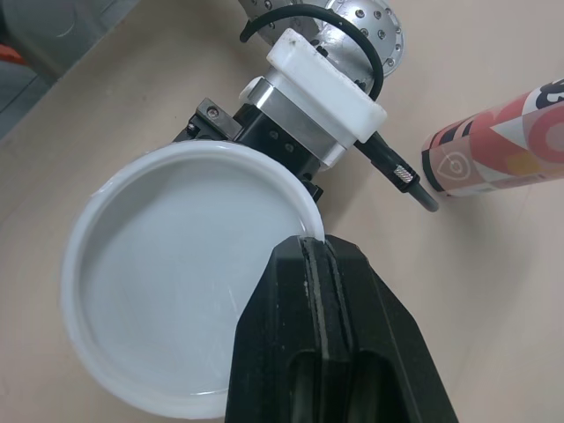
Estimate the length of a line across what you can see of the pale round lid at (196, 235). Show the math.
True size ≈ 7.2 cm
Edges: (109, 390), (246, 148)
Size in the image = √((246 - 109)² + (390 - 148)²) = 278 px
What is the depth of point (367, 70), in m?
0.182
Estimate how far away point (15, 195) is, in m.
0.193
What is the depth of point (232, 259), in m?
0.104
